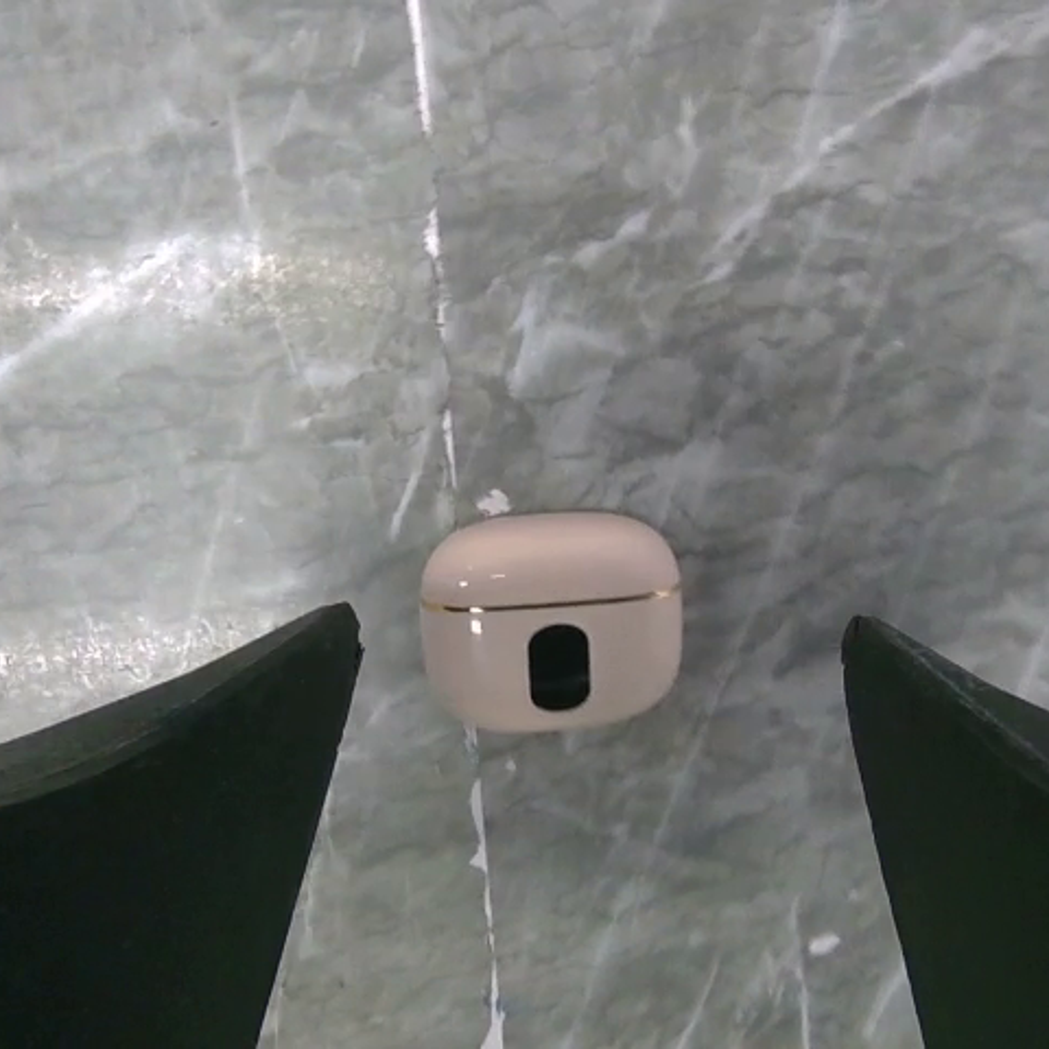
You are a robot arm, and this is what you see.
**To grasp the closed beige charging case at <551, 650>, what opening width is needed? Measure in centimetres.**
About 5.3 cm

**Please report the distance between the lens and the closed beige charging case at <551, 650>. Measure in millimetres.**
About 170 mm

